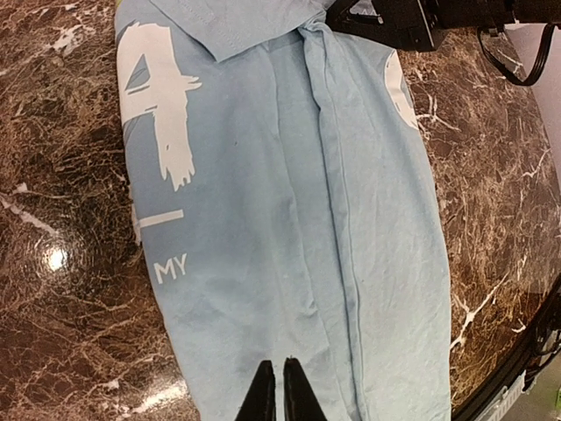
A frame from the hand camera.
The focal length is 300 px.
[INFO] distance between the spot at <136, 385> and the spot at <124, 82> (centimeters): 19.5
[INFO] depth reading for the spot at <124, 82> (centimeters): 16.4
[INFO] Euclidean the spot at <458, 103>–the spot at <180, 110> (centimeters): 30.3
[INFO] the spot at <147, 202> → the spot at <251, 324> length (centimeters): 9.8
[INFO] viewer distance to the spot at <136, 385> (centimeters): 15.9
